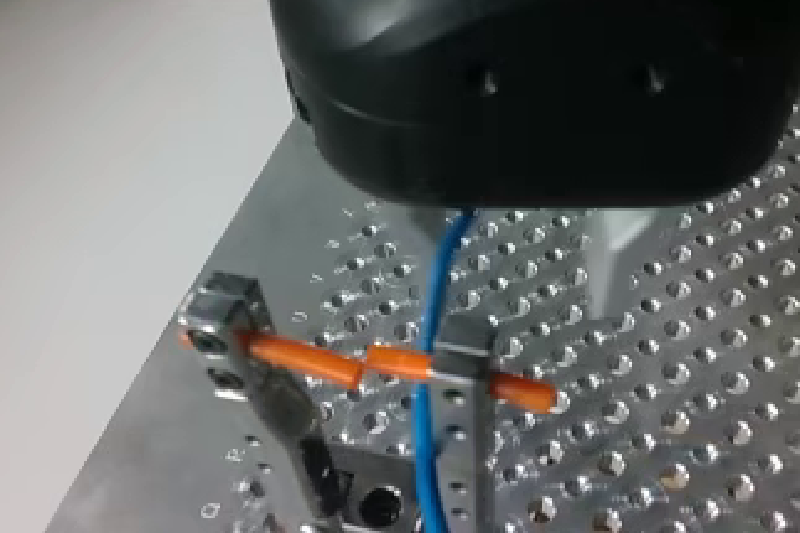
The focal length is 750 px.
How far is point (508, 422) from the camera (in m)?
0.257
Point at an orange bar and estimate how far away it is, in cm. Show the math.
Pixel: (291, 353)
Endpoints: (247, 342), (359, 375)
Apparent size = √((359 − 247)² + (375 − 342)²) = 117 px
True size ≈ 1.3 cm
Distance = focal length × true size / apparent size = 750 × 1.3 / 117 = 8.3 cm
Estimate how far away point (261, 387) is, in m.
0.089
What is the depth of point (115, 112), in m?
1.586
